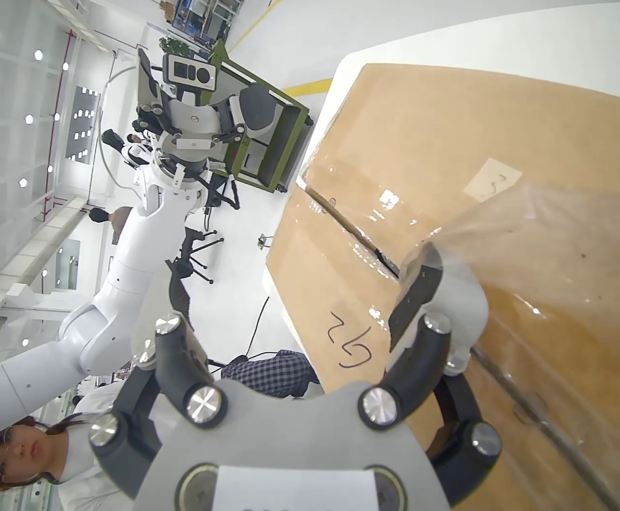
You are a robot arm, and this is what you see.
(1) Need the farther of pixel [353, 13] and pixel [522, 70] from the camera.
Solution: pixel [353, 13]
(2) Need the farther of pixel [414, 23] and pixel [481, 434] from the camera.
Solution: pixel [414, 23]
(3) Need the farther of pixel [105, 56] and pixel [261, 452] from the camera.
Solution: pixel [105, 56]
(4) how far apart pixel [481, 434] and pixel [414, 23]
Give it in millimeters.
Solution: 1768 millimeters
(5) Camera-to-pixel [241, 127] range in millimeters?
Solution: 273 millimeters
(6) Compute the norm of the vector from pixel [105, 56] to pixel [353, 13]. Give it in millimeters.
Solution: 6017 millimeters
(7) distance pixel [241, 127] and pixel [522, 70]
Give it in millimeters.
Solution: 322 millimeters
